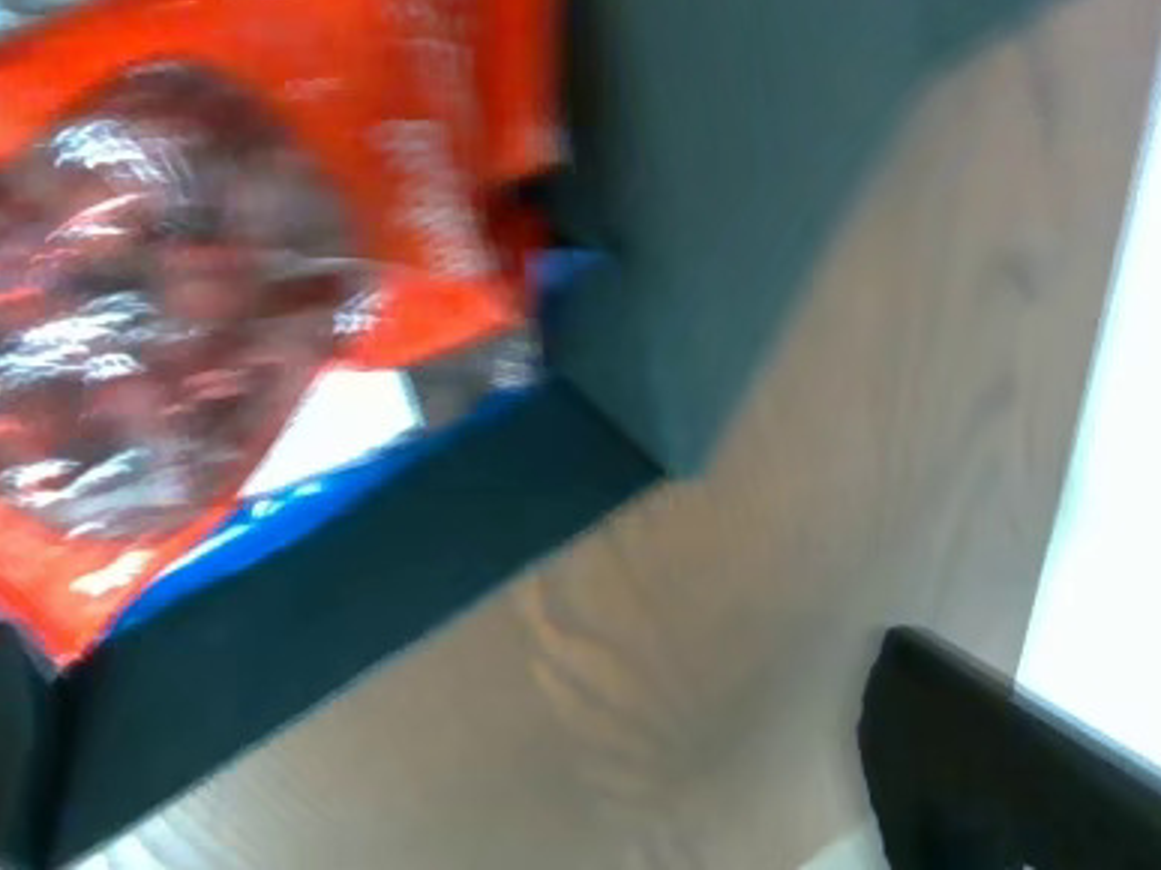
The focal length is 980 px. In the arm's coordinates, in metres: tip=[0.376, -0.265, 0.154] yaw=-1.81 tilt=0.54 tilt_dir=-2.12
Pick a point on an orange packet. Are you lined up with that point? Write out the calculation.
Orange packet: at (160, 304)
Where the gripper would land: (188, 299)
Offset right in the image ≈ -0.004 m
Offset up in the image ≈ 0.000 m
Image right, in the arm's axes = (cos(yaw), sin(yaw)) = (cos(-1.81), sin(-1.81)) = (-0.237, -0.972)
Image up, in the arm's axes = (-sin(yaw), cos(yaw)) = (0.972, -0.237)
Move = offset right × image right + offset up × image up = -0.004 × (-0.237, -0.972) + 0.000 × (0.972, -0.237) = (0.001, 0.004) m
Target = tip + move = (0.376, -0.265) + (0.001, 0.004) = (0.377, -0.261) m
Length of the move = √(0.001² + 0.004²) = 0.004 m
Lined up (within 0.02 m)? 0.004 < 0.02, so yes
